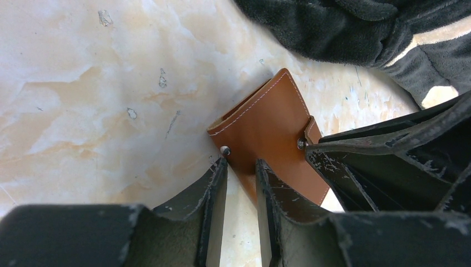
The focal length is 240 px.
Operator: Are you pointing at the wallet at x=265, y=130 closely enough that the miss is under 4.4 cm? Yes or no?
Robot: yes
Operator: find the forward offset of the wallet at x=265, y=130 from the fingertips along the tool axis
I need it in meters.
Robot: 0.021 m more.
